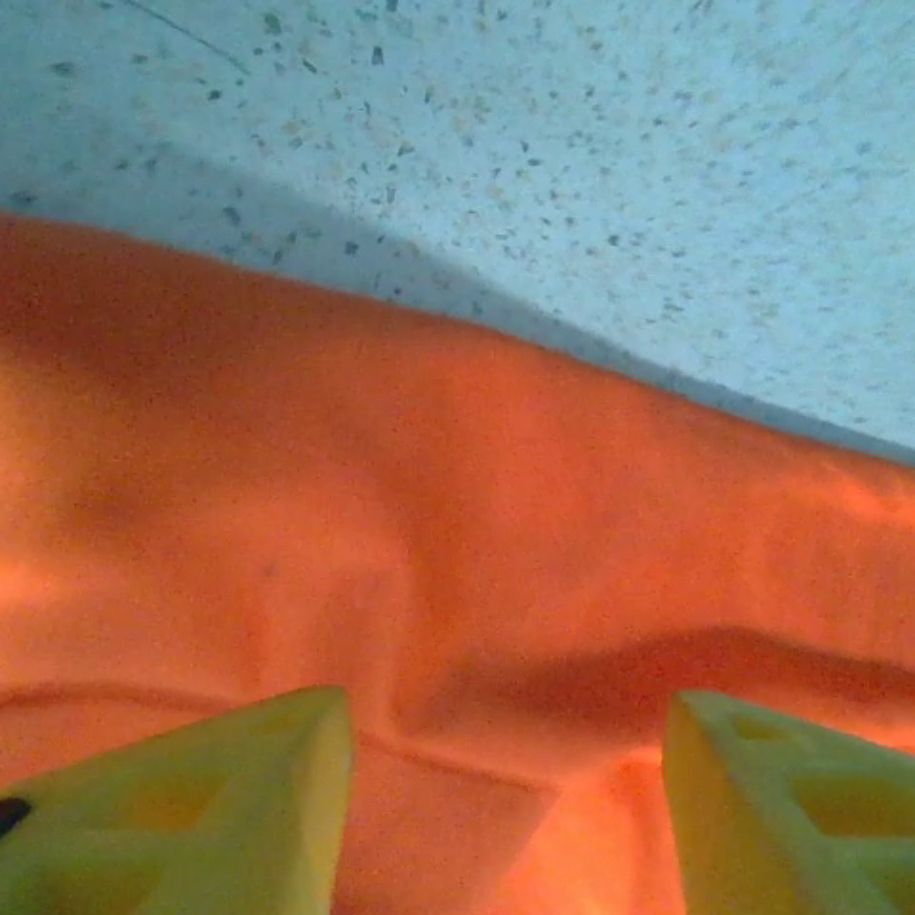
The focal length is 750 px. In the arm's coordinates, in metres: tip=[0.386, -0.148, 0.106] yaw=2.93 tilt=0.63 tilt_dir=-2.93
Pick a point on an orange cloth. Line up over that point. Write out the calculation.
Orange cloth: at (193, 487)
Going straight down, the gripper lands at: (319, 563)
Error right in the image ≈ -0.022 m
Error up in the image ≈ 0.019 m
Image right, in the arm's axes = (cos(yaw), sin(yaw)) = (cos(2.93), sin(2.93)) = (-0.978, 0.210)
Image up, in the arm's axes = (-sin(yaw), cos(yaw)) = (-0.210, -0.978)
Move = error right × image right + error up × image up = -0.022 × (-0.978, 0.210) + 0.019 × (-0.210, -0.978) = (0.018, -0.023) m
Goal = tip + move = (0.386, -0.148) + (0.018, -0.023) = (0.404, -0.171) m
Length of the move = √(0.018² + (-0.023)²) = 0.029 m
Already lined up (within 0.02 m)? 0.029 ≥ 0.02, so no
